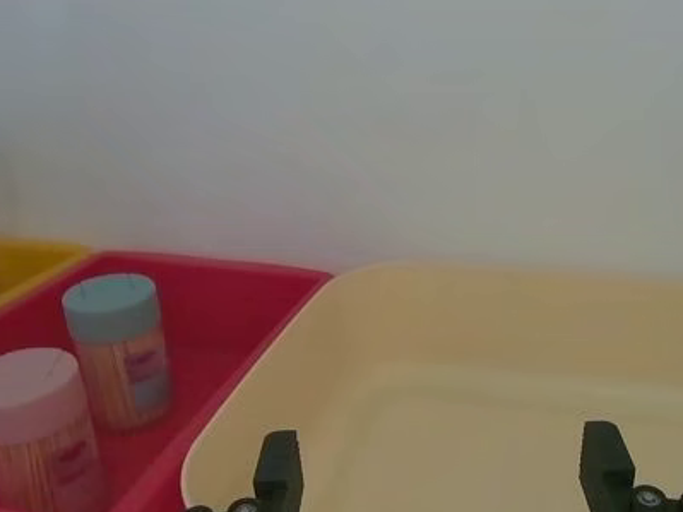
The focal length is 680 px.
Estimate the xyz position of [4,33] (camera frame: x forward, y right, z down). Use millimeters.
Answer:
(482, -224, -148)

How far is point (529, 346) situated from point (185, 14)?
0.975 ft

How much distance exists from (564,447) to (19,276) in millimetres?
396

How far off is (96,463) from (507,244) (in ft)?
0.860

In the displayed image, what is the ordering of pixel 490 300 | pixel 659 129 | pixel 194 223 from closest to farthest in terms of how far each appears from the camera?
pixel 659 129 < pixel 490 300 < pixel 194 223

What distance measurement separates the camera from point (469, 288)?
0.418m

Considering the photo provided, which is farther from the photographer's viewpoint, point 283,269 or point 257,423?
point 283,269

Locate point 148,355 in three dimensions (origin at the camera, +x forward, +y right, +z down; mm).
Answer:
(394, -109, 57)

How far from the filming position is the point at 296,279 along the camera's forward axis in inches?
17.23

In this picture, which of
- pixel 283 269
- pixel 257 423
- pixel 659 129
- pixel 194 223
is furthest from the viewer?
pixel 194 223

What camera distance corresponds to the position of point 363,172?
43.4 cm

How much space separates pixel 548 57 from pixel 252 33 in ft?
0.585

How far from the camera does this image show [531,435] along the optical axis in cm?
38.0

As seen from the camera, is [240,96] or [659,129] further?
[240,96]

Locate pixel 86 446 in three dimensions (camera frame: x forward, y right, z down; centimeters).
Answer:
(32.5, -11.9, 9.0)

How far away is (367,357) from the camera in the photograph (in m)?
0.439

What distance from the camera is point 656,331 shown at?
388mm

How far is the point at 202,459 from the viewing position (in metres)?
0.273

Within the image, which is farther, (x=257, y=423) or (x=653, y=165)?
(x=653, y=165)

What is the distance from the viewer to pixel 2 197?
53.2 cm

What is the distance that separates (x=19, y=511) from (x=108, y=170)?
252 mm

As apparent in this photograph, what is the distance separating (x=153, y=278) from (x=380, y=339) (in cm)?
16.2

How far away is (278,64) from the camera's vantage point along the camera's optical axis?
42.8cm
